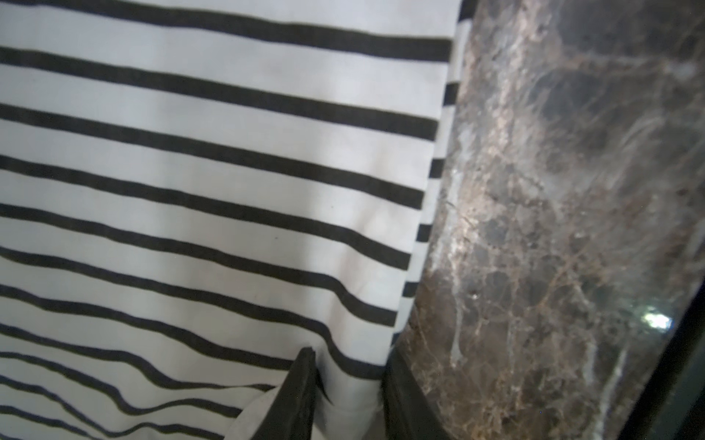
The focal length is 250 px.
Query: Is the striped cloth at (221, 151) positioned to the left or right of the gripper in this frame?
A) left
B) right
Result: A) left
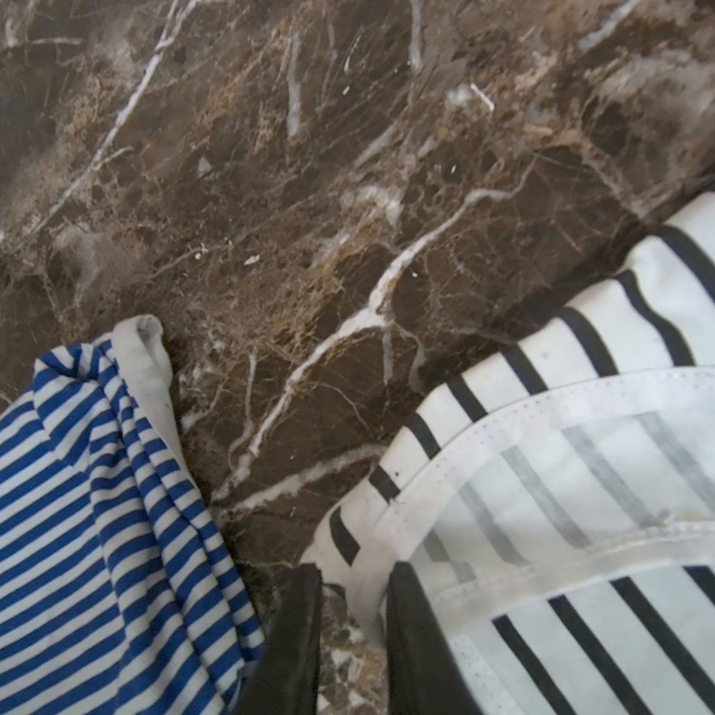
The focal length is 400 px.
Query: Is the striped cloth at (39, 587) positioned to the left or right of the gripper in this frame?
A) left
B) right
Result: A) left
